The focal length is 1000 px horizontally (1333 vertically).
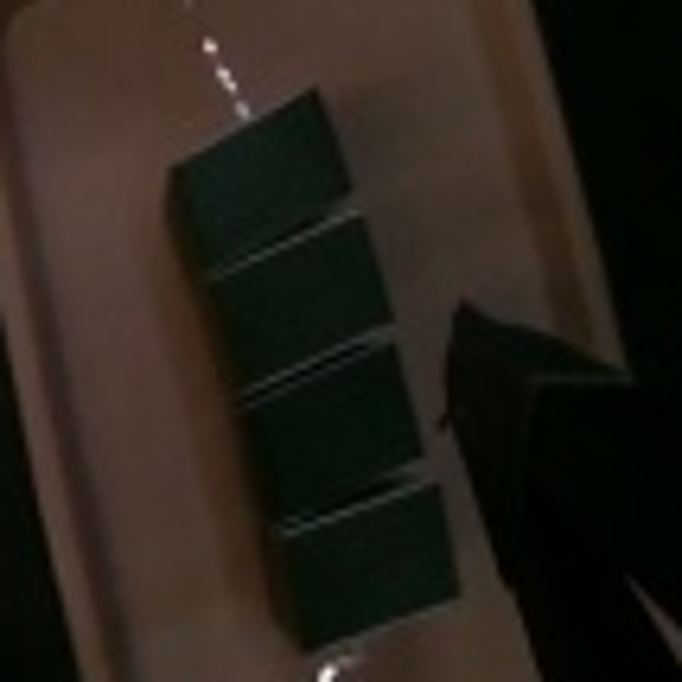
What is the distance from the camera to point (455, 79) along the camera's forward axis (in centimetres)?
27.9

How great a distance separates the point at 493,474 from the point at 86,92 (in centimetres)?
15.5

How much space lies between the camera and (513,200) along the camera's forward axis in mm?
281

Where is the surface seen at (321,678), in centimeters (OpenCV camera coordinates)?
(-0.5, 6.5, 26.2)

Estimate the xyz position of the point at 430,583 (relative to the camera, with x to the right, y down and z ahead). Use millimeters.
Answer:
(20, 41, 238)

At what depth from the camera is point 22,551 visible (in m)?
0.242

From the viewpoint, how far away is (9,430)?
0.242 meters

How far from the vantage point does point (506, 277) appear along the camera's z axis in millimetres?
280

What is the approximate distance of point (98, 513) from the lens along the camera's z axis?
248mm

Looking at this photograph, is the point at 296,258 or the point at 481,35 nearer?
the point at 296,258

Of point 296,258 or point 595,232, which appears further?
point 595,232

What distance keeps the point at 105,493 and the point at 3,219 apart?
5.8cm

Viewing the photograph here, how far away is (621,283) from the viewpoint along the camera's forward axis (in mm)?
290

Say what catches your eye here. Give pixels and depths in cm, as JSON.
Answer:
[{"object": "pink tray", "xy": [111, 564], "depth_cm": 24.8}, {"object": "dark green sushi roll", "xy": [296, 391], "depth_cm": 23.8}]

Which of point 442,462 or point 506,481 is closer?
point 506,481

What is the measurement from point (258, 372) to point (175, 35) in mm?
73

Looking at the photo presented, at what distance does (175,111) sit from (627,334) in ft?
0.434

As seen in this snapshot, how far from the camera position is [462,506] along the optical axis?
0.275m
